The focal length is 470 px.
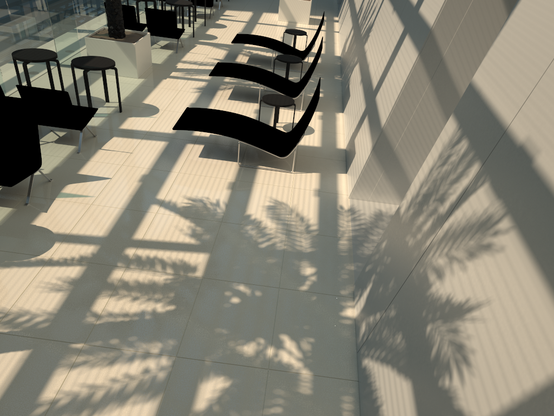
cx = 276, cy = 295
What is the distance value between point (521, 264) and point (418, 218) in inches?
63.1

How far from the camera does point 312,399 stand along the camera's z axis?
396cm

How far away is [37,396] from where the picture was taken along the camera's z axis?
3716mm

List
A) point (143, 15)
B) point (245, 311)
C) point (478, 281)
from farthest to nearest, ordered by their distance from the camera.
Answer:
point (143, 15) → point (245, 311) → point (478, 281)

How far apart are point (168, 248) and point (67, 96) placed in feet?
9.41

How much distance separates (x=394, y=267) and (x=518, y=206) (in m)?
1.57

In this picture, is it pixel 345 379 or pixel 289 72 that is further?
pixel 289 72

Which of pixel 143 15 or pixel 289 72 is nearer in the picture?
pixel 289 72

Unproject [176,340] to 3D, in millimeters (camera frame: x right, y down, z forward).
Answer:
(-921, 411, 4305)

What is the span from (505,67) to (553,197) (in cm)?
143

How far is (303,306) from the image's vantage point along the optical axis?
15.9ft

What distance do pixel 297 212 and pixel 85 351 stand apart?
329 centimetres

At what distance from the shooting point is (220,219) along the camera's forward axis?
5.92m

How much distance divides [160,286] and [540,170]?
354 centimetres

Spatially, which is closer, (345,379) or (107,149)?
(345,379)

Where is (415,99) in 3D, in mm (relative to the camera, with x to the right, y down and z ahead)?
(1682, -2382, 5740)

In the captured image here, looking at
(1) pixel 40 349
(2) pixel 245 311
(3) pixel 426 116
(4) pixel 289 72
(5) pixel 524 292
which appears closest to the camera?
(5) pixel 524 292

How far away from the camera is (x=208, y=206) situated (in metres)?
6.14

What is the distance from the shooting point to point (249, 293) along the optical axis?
193 inches

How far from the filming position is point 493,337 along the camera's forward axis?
2.47 metres

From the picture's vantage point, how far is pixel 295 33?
11798 mm

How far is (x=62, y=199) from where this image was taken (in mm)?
5911

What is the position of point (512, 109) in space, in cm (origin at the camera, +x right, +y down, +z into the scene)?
(149, -118, 299)
